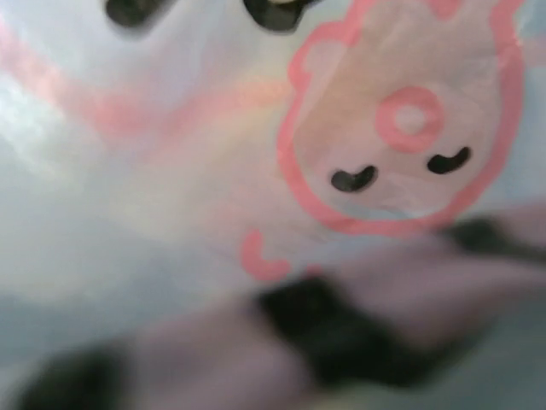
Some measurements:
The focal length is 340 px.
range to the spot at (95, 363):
5 cm.
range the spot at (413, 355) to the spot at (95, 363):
5 cm.
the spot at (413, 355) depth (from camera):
5 cm.
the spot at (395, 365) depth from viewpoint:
6 cm.
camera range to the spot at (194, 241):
20 cm.
